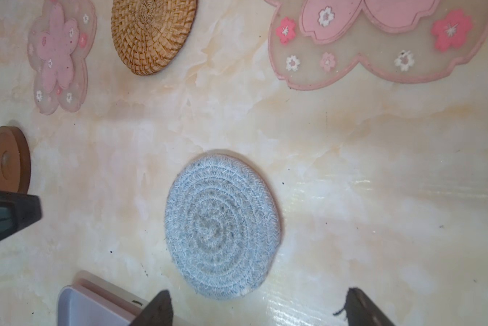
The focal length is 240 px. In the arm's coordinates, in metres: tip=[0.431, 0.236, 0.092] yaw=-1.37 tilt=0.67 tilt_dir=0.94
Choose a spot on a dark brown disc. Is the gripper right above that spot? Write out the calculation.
Dark brown disc: pixel (9, 159)
Spot straight below the gripper: (309, 246)
Gap right in the picture ≈ -0.438 m
Gap up in the picture ≈ 0.060 m
Picture right, in the arm's axes = (cos(yaw), sin(yaw)) = (cos(-1.37), sin(-1.37)) = (0.199, -0.980)
Picture up, in the arm's axes = (-sin(yaw), cos(yaw)) = (0.980, 0.199)
Move = gap right * picture right + gap up * picture up = -0.438 * (0.199, -0.980) + 0.060 * (0.980, 0.199) = (-0.028, 0.441) m
Goal = tip + move = (0.431, 0.236) + (-0.028, 0.441) = (0.403, 0.677) m
Distance to move = sqrt((-0.028)^2 + 0.441^2) = 0.442 m
Lined up (within 0.02 m)? 0.442 >= 0.02, so no
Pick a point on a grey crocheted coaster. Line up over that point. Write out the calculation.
Grey crocheted coaster: pixel (222, 225)
Spot straight below the gripper: (309, 246)
Gap right in the picture ≈ -0.066 m
Gap up in the picture ≈ 0.007 m
Picture right, in the arm's axes = (cos(yaw), sin(yaw)) = (cos(-1.37), sin(-1.37)) = (0.199, -0.980)
Picture up, in the arm's axes = (-sin(yaw), cos(yaw)) = (0.980, 0.199)
Move = gap right * picture right + gap up * picture up = -0.066 * (0.199, -0.980) + 0.007 * (0.980, 0.199) = (-0.006, 0.066) m
Goal = tip + move = (0.431, 0.236) + (-0.006, 0.066) = (0.425, 0.302) m
Distance to move = sqrt((-0.006)^2 + 0.066^2) = 0.066 m
Lined up before the move (within 0.02 m)? 0.066 >= 0.02, so no
